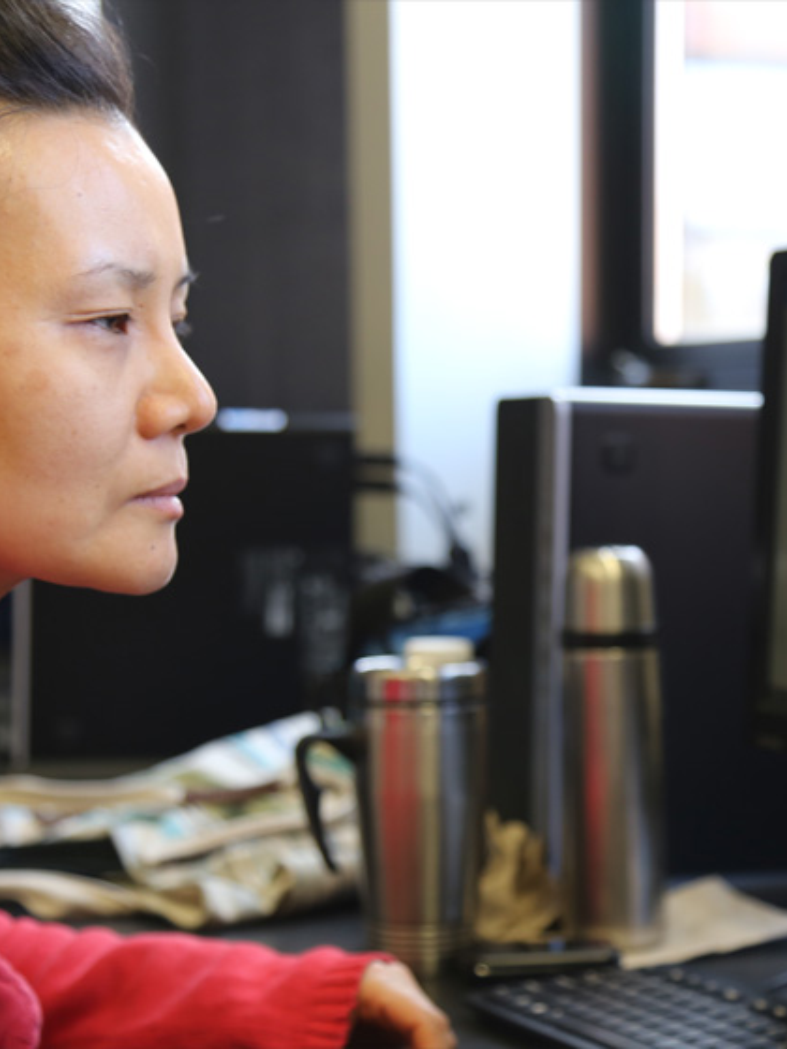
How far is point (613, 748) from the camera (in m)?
1.043
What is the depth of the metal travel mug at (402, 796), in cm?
105.2
